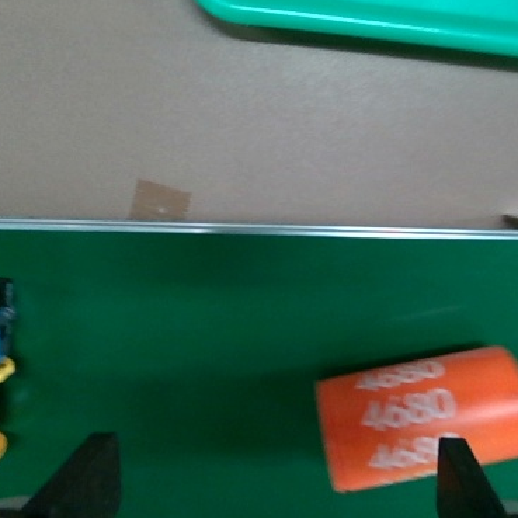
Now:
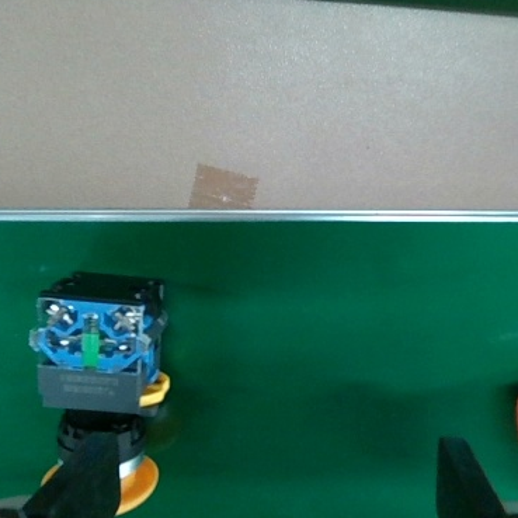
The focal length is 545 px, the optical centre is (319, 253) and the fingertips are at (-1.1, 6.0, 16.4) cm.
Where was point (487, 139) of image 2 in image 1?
[391, 164]
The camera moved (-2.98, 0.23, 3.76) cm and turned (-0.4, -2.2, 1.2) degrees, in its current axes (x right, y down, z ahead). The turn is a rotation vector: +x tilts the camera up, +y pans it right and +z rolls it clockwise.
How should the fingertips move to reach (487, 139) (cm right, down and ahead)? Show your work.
Match in image 1: (391, 164)
Lens distortion: small
Corrected for the turn = (391, 164) rotated by (0.4, 2.2, -1.2) degrees = (411, 158)
Shift in x = 411 - 487 = -76 px
Pixels from centre = 411 - 319 = 92 px
Depth = (focal length × move right - pixels from centre × move ahead) / shift = (545 × (-2.98) - 92 × 3.76) / (-76) = (-1624.1 - 345.92) / (-76) = -1970.02 / (-76) = 25.9 cm
Right of the camera = (x - centre x) × depth / focal length = (487 - 319) × 25.9 / 545 = 8.0 cm
Down from the camera = (y - centre y) × depth / focal length = (139 - 253) × 25.9 / 545 = -5.4 cm
Offset = (right, down, depth) - fingertips = (8.0, -5.4, 25.9) - (-1.1, 6.0, 16.4) = (9.1, -11.4, 9.5) cm
If I closed now, would that point be between the fingertips? no
